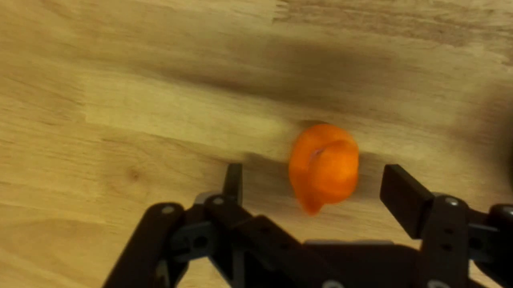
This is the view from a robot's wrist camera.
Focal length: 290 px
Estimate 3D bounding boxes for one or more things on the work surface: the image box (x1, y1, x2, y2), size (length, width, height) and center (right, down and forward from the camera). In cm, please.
- orange pepper: [289, 124, 359, 216]; [4.2, 3.7, 3.4]; [3.6, 1.0, 16.4] cm

